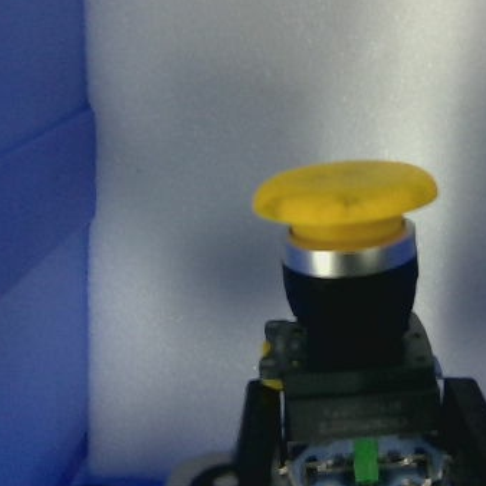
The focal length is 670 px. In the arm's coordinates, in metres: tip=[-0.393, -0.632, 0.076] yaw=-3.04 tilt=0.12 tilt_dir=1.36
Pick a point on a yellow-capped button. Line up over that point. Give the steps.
Yellow-capped button: at (348, 204)
Spot straight below the gripper: (361, 417)
Offset right in the image ≈ -0.003 m
Offset up in the image ≈ 0.054 m
Image right, in the arm's axes = (cos(yaw), sin(yaw)) = (cos(-3.04), sin(-3.04)) = (-0.995, -0.101)
Image up, in the arm's axes = (-sin(yaw), cos(yaw)) = (0.101, -0.995)
Move = offset right * image right + offset up * image up = -0.003 * (-0.995, -0.101) + 0.054 * (0.101, -0.995) = (0.008, -0.053) m
Target = tip + move = (-0.393, -0.632) + (0.008, -0.053) = (-0.385, -0.685) m
Distance to move = sqrt(0.008^2 + (-0.053)^2) = 0.054 m
Already lined up (within 0.02 m)? 0.054 >= 0.02, so no
